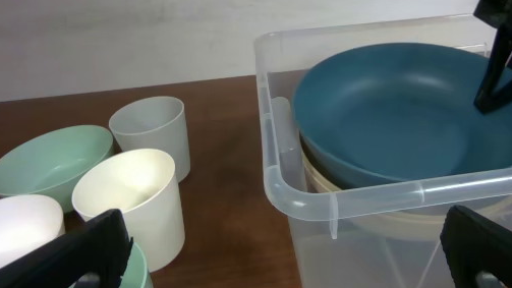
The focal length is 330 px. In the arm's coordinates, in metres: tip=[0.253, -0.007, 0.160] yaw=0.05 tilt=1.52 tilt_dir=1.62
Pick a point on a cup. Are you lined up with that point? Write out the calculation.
Cup: at (128, 184)
Spot straight below the gripper: below the picture
Offset right in the picture: about -0.149 m
Offset up in the picture: about 0.156 m
Picture right, in the arm's axes = (cos(yaw), sin(yaw)) = (cos(0.05), sin(0.05)) = (0.999, 0.050)
Picture up, in the arm's axes = (-sin(yaw), cos(yaw)) = (-0.050, 0.999)
Move = offset right * picture right + offset up * picture up = -0.149 * (0.999, 0.050) + 0.156 * (-0.050, 0.999) = (-0.157, 0.148) m
Goal = tip + move = (0.253, -0.007) + (-0.157, 0.148) = (0.096, 0.141) m
Length of the move = sqrt((-0.157)^2 + 0.148^2) = 0.216 m
Lined up (within 0.02 m)? 0.216 >= 0.02, so no
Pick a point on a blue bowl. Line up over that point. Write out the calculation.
Blue bowl: at (382, 85)
Spot straight below the gripper: below the picture
Offset right in the picture: about 0.092 m
Offset up in the picture: about 0.241 m
Picture right, in the arm's axes = (cos(yaw), sin(yaw)) = (cos(0.05), sin(0.05)) = (0.999, 0.050)
Picture up, in the arm's axes = (-sin(yaw), cos(yaw)) = (-0.050, 0.999)
Move = offset right * picture right + offset up * picture up = 0.092 * (0.999, 0.050) + 0.241 * (-0.050, 0.999) = (0.080, 0.245) m
Goal = tip + move = (0.253, -0.007) + (0.080, 0.245) = (0.333, 0.238) m
Length of the move = sqrt(0.080^2 + 0.245^2) = 0.258 m
Lined up already (within 0.02 m)? 0.258 >= 0.02, so no
